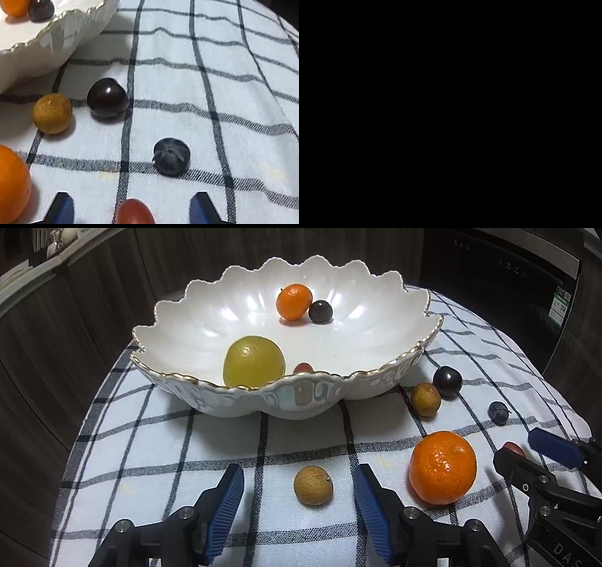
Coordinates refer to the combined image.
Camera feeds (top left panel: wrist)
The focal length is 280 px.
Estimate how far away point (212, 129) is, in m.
0.18
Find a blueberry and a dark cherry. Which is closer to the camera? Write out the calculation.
Blueberry: pixel (172, 156), depth: about 15.1 cm
Dark cherry: pixel (107, 99), depth: about 17.7 cm
Depths: 15.1 < 17.7
Closer to the camera: blueberry
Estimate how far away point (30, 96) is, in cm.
20.6
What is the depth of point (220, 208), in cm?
13.9
